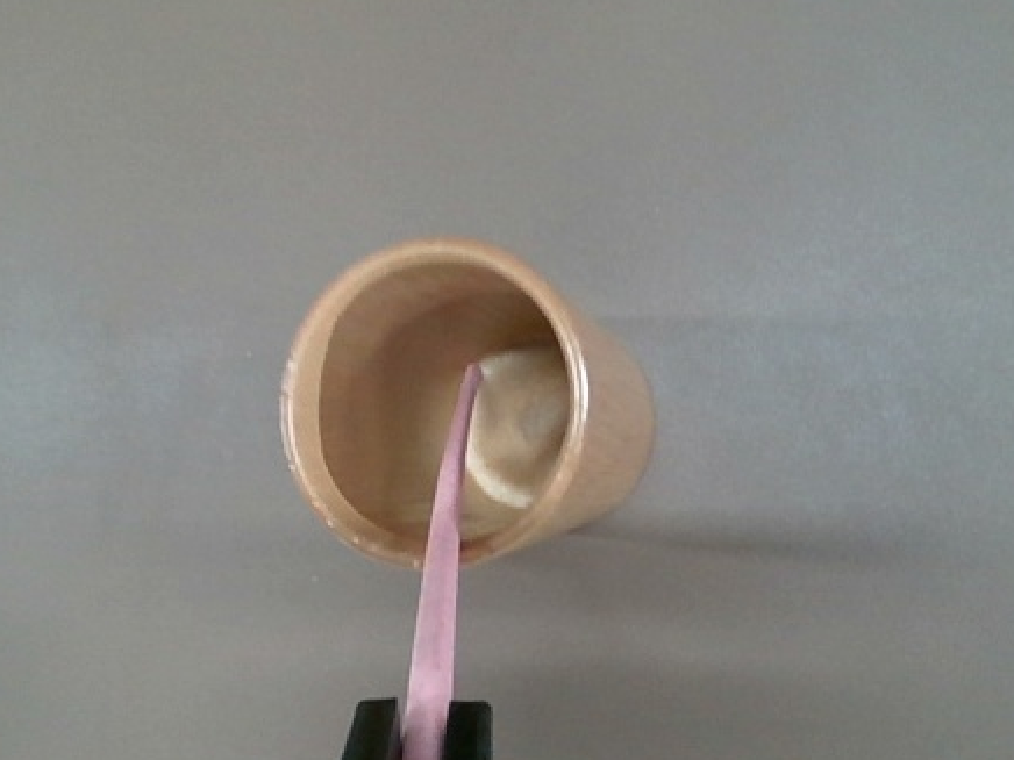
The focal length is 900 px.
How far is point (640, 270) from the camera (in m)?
0.338
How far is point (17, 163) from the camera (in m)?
0.421
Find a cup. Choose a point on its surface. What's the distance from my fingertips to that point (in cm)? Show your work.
Where the fingertips would meet: at (423, 751), depth ≈ 16.4 cm
Cup: at (387, 345), depth ≈ 26.1 cm
Ahead = object depth − fingertip depth = 26.1 − 16.4 = 9.7 cm
Right of the fingertips ≈ -1.7 cm
Down from the fingertips ≈ -8.3 cm
Total distance = √(ahead² + right² + down²) = √(9.7² + (-1.7)² + (-8.3)²) = 12.9 cm
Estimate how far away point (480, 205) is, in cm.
35.6
